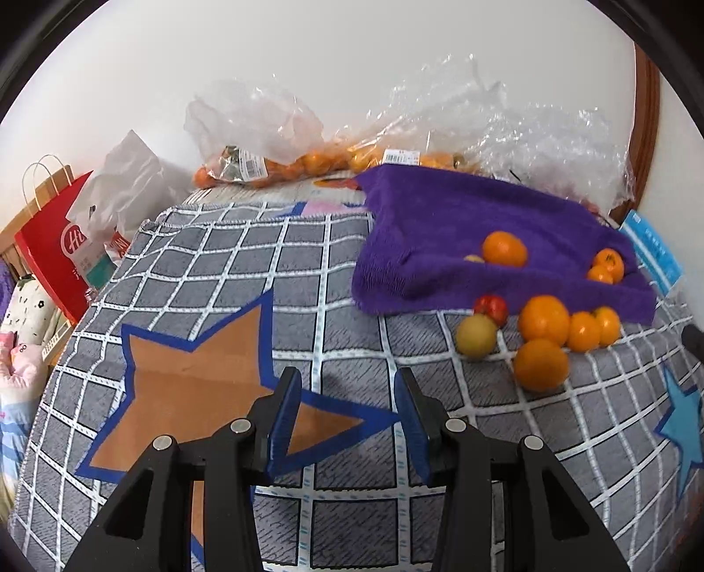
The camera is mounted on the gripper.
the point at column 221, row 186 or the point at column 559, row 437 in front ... the point at column 559, row 437
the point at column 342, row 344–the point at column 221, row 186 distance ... 13.3 inches
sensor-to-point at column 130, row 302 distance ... 7.1 inches
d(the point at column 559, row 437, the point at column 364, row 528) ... 4.7 inches
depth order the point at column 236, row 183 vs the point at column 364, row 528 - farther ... the point at column 236, row 183
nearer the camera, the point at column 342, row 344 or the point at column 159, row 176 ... the point at column 342, row 344
